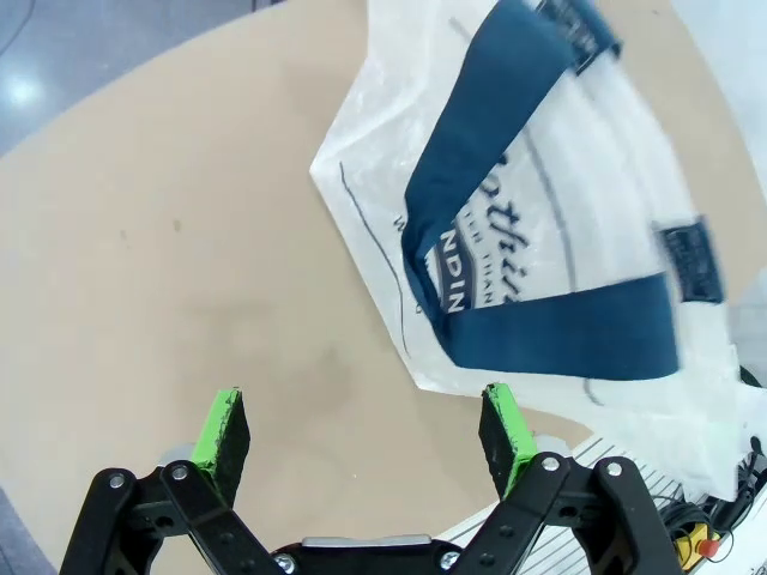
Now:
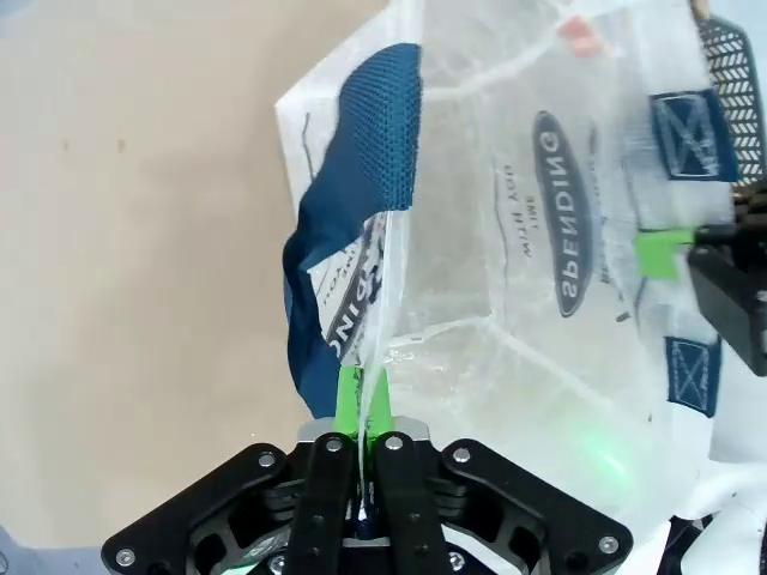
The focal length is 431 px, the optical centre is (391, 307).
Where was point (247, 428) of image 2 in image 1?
[346, 470]
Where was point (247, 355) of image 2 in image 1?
[333, 396]
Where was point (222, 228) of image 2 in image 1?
[285, 282]
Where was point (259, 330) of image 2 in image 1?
[339, 369]
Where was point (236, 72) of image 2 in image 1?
[265, 144]
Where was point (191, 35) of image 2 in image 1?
[216, 121]
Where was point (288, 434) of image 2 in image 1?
[387, 467]
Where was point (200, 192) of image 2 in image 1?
[258, 254]
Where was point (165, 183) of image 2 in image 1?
[224, 253]
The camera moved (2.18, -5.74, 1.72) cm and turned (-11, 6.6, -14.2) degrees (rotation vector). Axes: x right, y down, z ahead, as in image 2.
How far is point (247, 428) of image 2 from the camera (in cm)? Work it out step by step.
Same point in image 1: (346, 470)
Lens distortion: too large to triangulate
Depth by eye ~ 38.8 cm
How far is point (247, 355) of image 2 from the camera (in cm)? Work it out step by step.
Same point in image 1: (333, 396)
Lens distortion: small
Corrected for the turn = (333, 396) rotated by (11, -6.6, 14.2) degrees = (273, 291)
Disparity in y = 291 - 355 = -64 px
Pixels from centre = 291 - 307 = -16 px
Depth = (focal length * move down - pixels from centre * move ahead) / disparity = (431 * (-5.74) - (-16) * 1.72) / (-64) = (-2473.94 - (-27.52)) / (-64) = -2446.42 / (-64) = 38.2 cm
